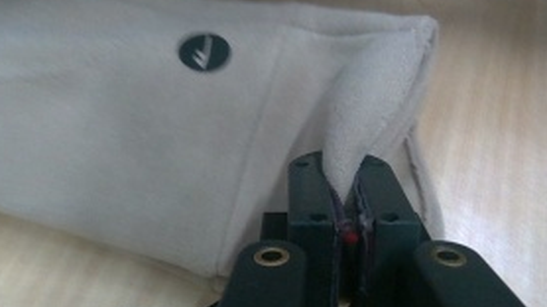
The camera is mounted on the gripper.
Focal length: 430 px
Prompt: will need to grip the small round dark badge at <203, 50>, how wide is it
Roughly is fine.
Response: 2 cm

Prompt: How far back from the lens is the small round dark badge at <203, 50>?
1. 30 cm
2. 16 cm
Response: 2. 16 cm

